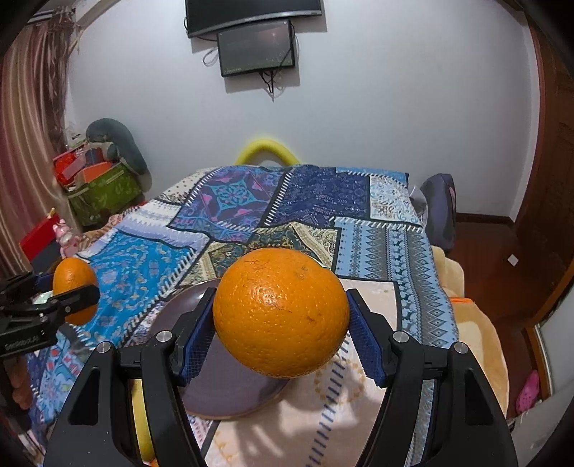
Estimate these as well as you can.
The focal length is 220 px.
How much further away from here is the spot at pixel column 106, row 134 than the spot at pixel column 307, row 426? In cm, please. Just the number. 87.7
